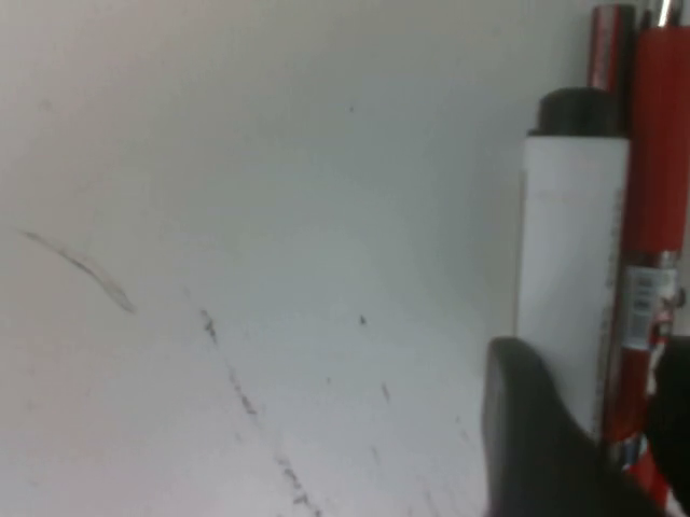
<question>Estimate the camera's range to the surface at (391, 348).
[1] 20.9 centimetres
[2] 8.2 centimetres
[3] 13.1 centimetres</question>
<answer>[3] 13.1 centimetres</answer>
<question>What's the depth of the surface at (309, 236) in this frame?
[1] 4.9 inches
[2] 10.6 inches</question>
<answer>[1] 4.9 inches</answer>
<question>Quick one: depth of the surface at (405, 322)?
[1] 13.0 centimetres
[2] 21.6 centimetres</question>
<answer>[1] 13.0 centimetres</answer>
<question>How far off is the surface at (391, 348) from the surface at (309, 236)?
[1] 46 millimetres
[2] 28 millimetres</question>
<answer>[2] 28 millimetres</answer>
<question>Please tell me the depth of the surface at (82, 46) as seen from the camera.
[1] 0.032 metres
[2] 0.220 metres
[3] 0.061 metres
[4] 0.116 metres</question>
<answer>[4] 0.116 metres</answer>
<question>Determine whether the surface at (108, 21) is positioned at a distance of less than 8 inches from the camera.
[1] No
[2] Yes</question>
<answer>[2] Yes</answer>
